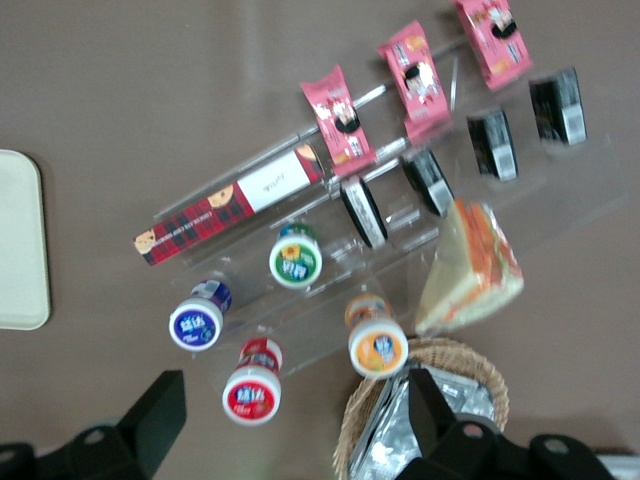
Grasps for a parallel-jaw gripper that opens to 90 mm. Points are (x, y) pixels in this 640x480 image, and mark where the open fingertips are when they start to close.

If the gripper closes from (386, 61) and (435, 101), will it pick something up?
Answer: No

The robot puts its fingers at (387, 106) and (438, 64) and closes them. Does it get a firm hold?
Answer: Yes

